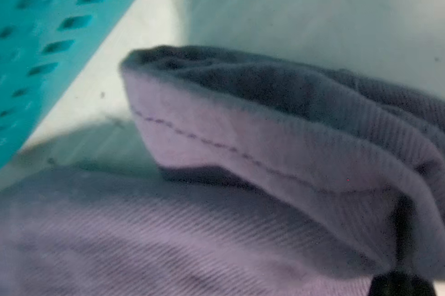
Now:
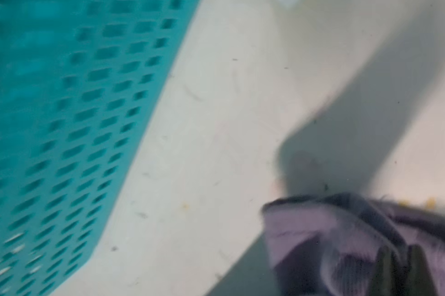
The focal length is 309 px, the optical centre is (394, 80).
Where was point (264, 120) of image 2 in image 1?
[428, 13]
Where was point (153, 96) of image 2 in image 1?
out of view
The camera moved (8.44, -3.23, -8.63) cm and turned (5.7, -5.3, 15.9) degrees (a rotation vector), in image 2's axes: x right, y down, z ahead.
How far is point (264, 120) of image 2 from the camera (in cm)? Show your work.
Match in image 1: (428, 13)
Lens distortion: small
Corrected for the turn = (428, 13) rotated by (-5.7, 5.3, -15.9) degrees = (441, 33)
Disparity in x = 441 - 264 = 177 px
Pixels from centre = 441 - 394 = 47 px
Depth = (focal length * move right - pixels from centre * move ahead) / disparity = (309 * 8.44 - 47 * (-8.63)) / 177 = (2607.96 - (-405.61)) / 177 = 3013.57 / 177 = 17.0 cm
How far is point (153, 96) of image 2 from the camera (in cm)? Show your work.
Match in image 1: out of view, so can't triangulate
Estimated depth ≈ 17.5 cm
